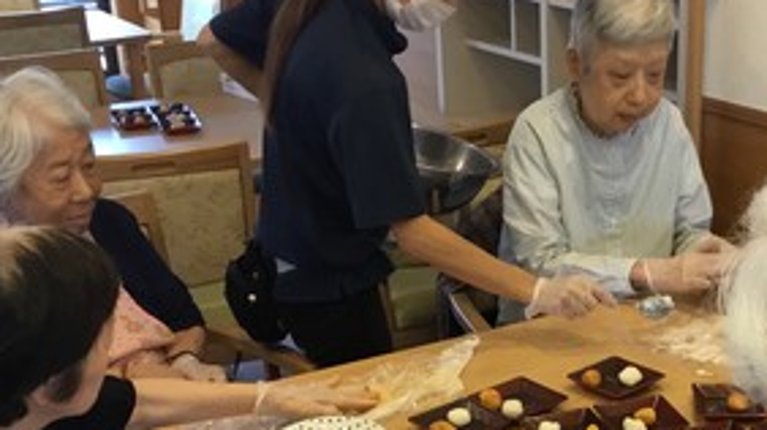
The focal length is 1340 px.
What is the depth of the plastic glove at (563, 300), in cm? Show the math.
Edge pixels: (524, 306), (613, 302)
Real span ≈ 15.5 cm
Apparent span = √((613 - 524)² + (306 - 302)²) = 89 px
Depth = focal length · real span / apparent span = 1340 · 15.5 / 89 = 233.4 cm
